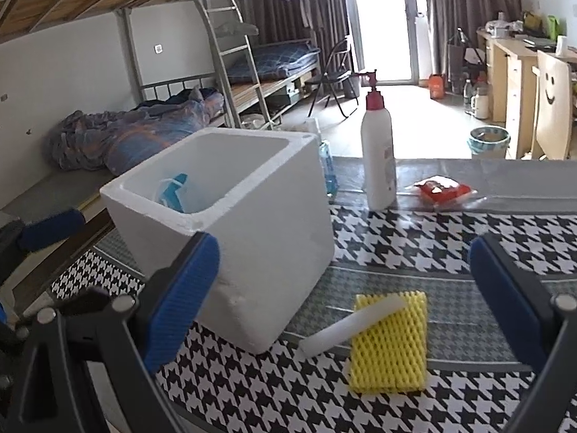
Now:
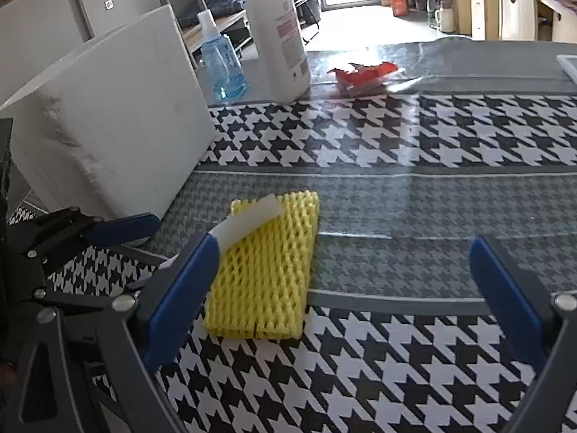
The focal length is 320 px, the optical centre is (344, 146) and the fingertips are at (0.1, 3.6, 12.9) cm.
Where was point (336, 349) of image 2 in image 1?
[446, 395]
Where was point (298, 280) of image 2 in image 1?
[420, 352]
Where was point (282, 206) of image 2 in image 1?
[403, 302]
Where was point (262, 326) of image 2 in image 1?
[401, 383]
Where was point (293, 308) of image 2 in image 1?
[420, 371]
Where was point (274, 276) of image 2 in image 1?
[403, 350]
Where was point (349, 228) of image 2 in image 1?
[446, 317]
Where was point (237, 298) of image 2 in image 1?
[377, 366]
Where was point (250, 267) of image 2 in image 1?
[383, 344]
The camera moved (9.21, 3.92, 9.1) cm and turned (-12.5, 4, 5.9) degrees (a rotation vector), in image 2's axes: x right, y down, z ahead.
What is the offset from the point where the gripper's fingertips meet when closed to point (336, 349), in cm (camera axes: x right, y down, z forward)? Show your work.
Match in image 1: (446, 395)
Lens distortion: too large to triangulate
Depth by eye ~ 14.9 cm
Right of the camera ~ -0.4 cm
Down from the camera ~ 11.1 cm
Offset = (right, down, depth) - fingertips = (-0.4, 11.1, 14.9) - (0.1, 3.6, 12.9) = (-0.5, 7.5, 2.0) cm
Would the fingertips close on that exact spot? no
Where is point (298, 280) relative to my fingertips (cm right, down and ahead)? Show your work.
Match in image 1: (420, 352)
Lens distortion: too large to triangulate
Depth by eye ~ 17.8 cm
Right of the camera ~ -2.7 cm
Down from the camera ~ 8.0 cm
Offset = (right, down, depth) - fingertips = (-2.7, 8.0, 17.8) - (0.1, 3.6, 12.9) = (-2.8, 4.4, 4.9) cm
Would the fingertips close on that exact spot? no
